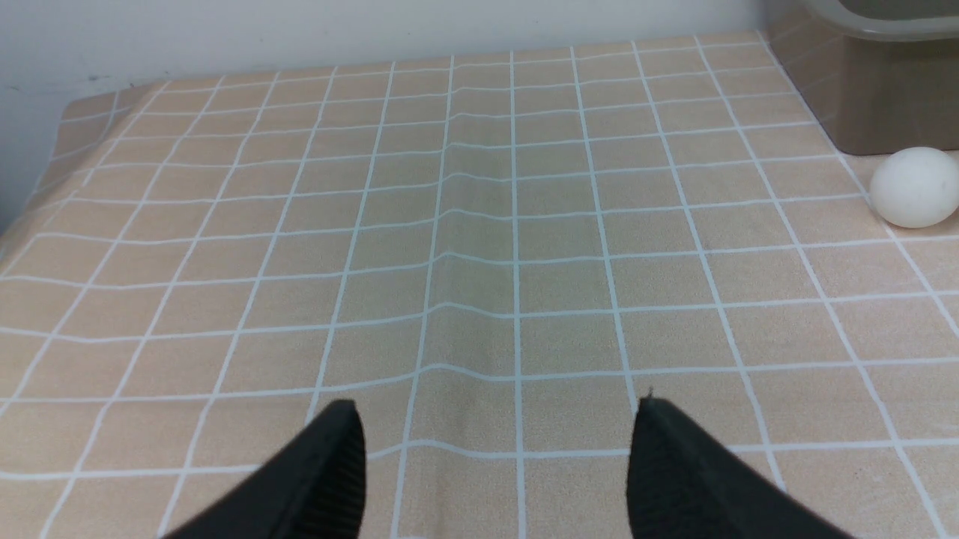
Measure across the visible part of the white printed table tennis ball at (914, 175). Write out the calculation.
Physical size ≈ 3.9 cm
Opposite edges: (914, 147), (914, 227)
Apparent size = 227 − 147 = 80 px
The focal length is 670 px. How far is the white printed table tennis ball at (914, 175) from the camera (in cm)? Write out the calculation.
Depth = focal length × physical size ÷ apparent size = 670 × 3.9 ÷ 80 = 32.7 cm
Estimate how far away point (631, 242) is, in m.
0.364
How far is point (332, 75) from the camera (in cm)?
54.4
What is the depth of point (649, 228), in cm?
37.0
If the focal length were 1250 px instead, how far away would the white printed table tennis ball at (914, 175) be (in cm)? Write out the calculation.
Depth = focal length × physical size ÷ apparent size = 1250 × 3.9 ÷ 80 = 60.9 cm
